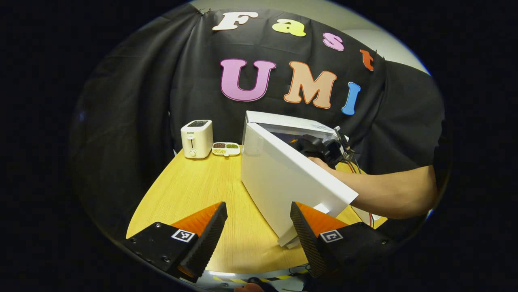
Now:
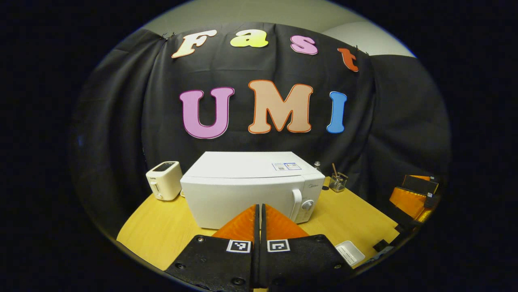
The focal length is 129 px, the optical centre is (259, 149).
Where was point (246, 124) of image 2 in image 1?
[282, 93]
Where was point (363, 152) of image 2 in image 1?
[366, 137]
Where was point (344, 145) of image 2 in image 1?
[352, 126]
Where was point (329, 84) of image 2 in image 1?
[349, 76]
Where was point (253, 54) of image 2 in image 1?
[293, 40]
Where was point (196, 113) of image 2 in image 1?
[237, 78]
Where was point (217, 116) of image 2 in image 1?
[257, 83]
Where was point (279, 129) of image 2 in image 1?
[307, 102]
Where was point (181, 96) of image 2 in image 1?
[222, 62]
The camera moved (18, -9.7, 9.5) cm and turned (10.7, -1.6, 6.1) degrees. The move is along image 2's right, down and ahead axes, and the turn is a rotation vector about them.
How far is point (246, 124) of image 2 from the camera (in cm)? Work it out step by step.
Match in image 1: (282, 93)
Lens distortion: too large to triangulate
Depth ≈ 63.7 cm
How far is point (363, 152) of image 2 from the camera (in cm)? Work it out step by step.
Match in image 1: (366, 137)
Lens distortion: too large to triangulate
Depth ≈ 77.7 cm
